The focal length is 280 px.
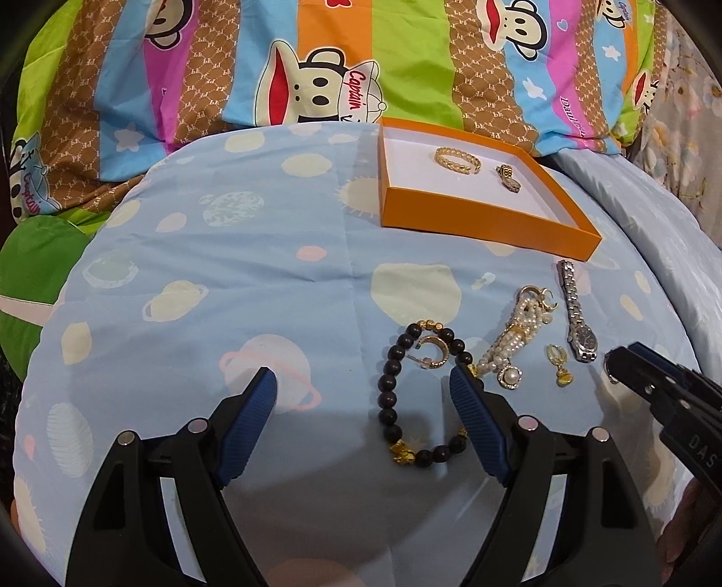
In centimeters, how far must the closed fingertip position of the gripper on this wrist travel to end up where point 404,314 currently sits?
3.9

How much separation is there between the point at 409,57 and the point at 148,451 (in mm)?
552

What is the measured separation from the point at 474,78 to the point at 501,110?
7.8 cm

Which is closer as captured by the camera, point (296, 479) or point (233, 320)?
point (296, 479)

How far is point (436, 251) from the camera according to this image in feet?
0.601

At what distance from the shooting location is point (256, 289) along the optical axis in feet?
0.501

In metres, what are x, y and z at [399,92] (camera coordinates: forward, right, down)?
(0.372, 0.064, -0.332)

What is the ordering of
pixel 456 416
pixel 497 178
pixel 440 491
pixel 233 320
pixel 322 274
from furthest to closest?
pixel 497 178
pixel 322 274
pixel 233 320
pixel 456 416
pixel 440 491

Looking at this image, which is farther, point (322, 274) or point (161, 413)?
point (322, 274)

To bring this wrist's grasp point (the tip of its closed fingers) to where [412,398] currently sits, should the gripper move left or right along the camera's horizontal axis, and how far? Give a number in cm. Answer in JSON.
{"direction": "right", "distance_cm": 2.4}

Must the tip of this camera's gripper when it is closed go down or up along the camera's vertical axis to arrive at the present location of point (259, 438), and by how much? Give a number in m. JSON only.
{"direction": "down", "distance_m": 0.028}

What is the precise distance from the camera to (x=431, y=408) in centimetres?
11.7

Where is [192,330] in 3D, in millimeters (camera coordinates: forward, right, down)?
(131, -91, 20)

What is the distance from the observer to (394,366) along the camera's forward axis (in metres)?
0.126

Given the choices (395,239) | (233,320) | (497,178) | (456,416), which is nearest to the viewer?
(456,416)

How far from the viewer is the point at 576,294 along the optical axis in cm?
16.5

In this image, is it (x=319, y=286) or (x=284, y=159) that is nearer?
(x=319, y=286)

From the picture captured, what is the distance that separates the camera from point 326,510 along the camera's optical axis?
0.086 meters

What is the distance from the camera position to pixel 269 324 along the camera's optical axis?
0.456 feet

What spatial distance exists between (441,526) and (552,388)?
3.75 inches

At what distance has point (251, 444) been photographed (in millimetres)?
82

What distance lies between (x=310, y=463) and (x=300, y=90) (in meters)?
0.452

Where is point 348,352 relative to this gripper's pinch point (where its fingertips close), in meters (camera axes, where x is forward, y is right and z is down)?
(0.003, -0.006, -0.006)

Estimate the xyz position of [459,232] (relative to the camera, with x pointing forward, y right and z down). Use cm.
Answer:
(19.4, 7.3, -4.5)

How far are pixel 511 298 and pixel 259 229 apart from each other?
0.178 m

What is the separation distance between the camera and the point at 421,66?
0.349m

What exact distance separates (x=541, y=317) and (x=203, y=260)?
224 mm
